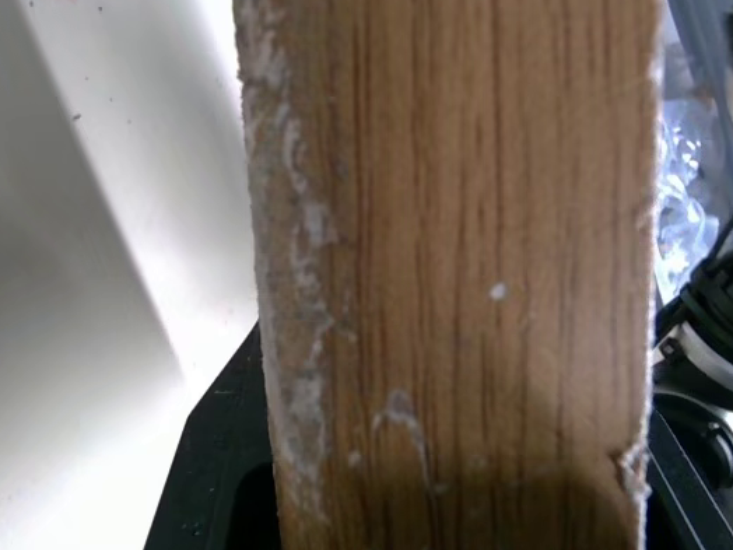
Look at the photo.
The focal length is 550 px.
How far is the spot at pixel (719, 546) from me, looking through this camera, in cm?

6.1 centimeters.

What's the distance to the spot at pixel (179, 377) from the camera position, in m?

0.160 meters.

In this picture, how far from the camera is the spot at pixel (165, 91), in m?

0.191 meters.

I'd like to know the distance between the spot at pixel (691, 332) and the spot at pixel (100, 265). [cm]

26.3 centimeters.

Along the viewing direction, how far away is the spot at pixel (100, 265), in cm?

14.4 centimeters.

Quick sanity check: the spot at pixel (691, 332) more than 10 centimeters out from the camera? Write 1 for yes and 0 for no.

1

